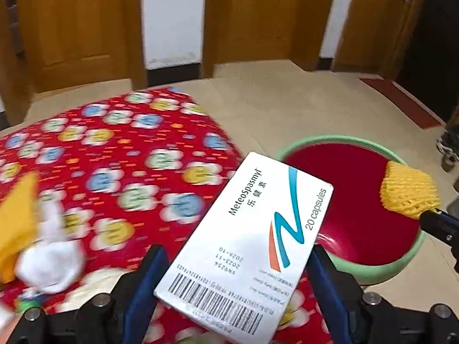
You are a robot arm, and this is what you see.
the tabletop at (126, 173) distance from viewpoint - 10.5 in
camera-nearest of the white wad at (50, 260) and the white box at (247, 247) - The white box
